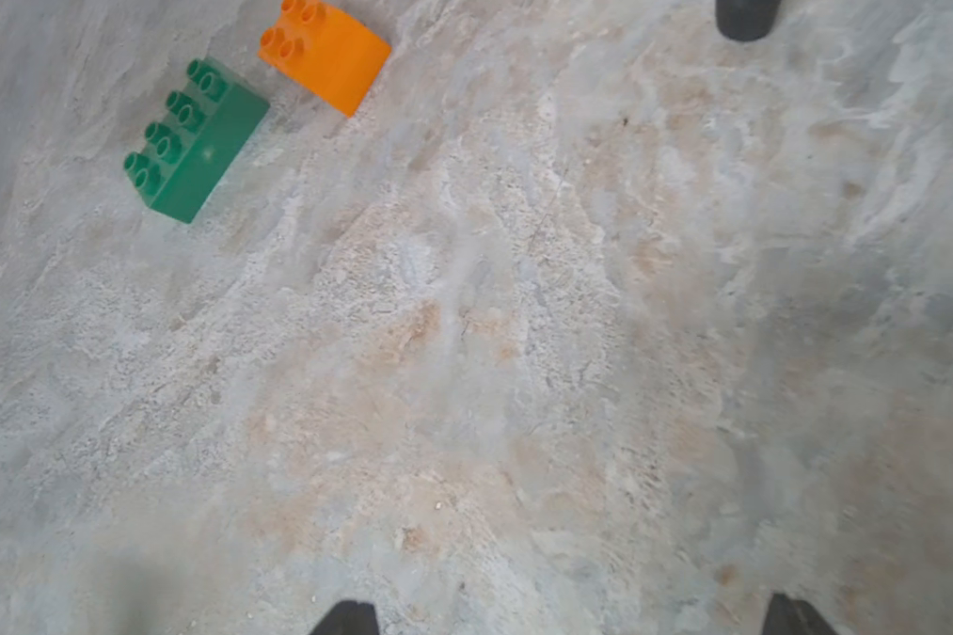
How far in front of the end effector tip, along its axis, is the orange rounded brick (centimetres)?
19.4cm
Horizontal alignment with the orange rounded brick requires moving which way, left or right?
left
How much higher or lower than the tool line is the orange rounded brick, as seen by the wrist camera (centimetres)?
up: 4.7cm
